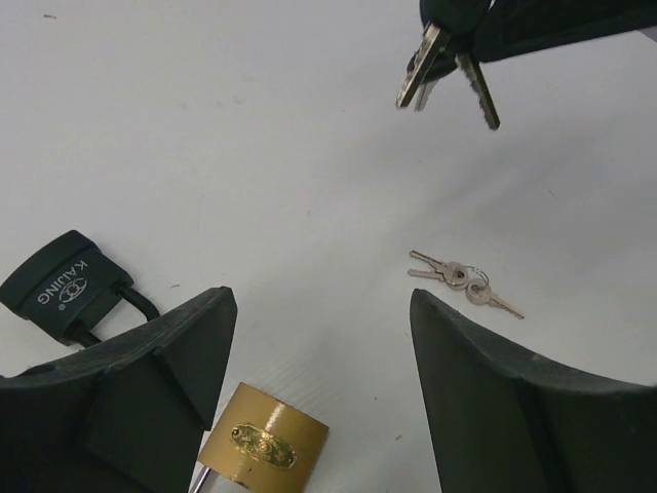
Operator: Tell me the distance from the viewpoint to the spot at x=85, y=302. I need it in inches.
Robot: 9.0 inches
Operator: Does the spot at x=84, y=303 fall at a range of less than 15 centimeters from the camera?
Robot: nope
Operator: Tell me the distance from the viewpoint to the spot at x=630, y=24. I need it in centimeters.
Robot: 13.0 centimeters
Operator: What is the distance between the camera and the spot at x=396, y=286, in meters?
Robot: 0.281 meters
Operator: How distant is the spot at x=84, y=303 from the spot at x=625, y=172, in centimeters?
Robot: 44.1 centimeters
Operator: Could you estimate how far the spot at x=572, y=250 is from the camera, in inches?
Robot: 12.3 inches
